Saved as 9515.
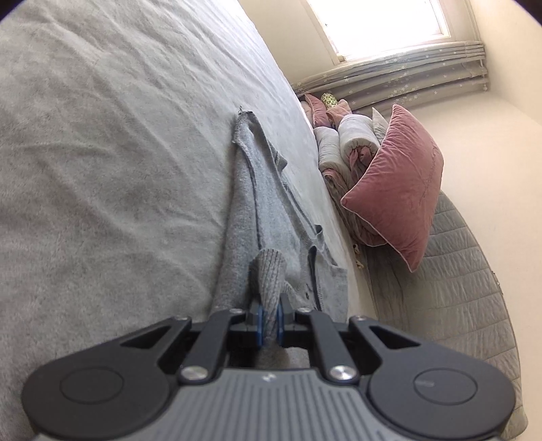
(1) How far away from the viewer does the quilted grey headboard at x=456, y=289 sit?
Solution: I'd estimate 88.3 centimeters.
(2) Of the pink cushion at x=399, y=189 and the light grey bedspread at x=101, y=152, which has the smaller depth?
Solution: the light grey bedspread
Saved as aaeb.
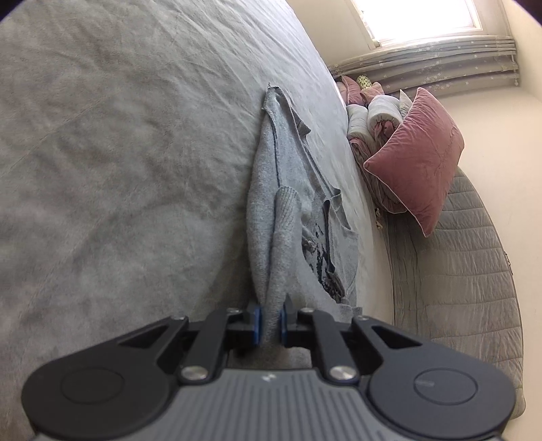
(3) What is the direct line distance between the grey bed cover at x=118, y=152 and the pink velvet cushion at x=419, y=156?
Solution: Roughly 102.7 centimeters in a straight line.
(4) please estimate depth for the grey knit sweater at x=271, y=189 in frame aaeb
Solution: Roughly 21.8 centimeters from the viewpoint.
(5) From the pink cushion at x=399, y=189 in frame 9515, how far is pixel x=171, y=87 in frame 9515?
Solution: Around 83.4 centimeters, point to point.
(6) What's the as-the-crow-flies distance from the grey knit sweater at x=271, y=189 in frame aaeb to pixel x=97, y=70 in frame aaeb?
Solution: Roughly 16.8 centimeters in a straight line.
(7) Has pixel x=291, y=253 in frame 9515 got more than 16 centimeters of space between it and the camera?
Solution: Yes
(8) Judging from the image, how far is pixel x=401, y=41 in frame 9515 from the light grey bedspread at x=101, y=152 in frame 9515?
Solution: Just about 278.1 centimeters.
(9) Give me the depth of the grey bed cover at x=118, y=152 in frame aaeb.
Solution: Approximately 11.7 centimeters.
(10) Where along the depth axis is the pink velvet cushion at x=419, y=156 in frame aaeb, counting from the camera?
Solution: It's 83.4 centimeters away.
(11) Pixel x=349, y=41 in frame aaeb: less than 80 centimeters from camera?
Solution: No
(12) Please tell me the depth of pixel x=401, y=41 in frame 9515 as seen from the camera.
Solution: Close to 162.8 centimeters.
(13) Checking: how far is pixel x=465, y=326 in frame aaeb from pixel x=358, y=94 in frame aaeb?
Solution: About 172.6 centimeters, straight-line.
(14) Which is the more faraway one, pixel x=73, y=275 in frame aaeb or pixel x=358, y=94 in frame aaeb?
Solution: pixel x=358, y=94 in frame aaeb
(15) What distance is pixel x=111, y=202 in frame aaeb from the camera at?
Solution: Estimated at 11.0 centimeters.
